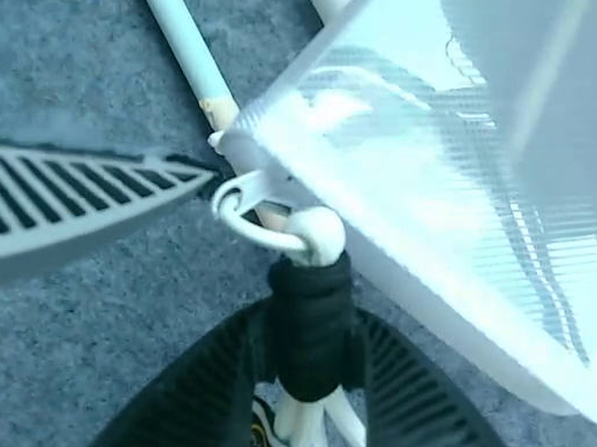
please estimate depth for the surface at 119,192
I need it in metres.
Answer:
0.105 m
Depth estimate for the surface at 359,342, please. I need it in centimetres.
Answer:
11.2 cm
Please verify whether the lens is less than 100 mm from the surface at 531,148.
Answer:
nope
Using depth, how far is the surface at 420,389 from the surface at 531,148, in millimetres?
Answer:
135 mm
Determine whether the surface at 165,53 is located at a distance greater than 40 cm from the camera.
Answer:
nope
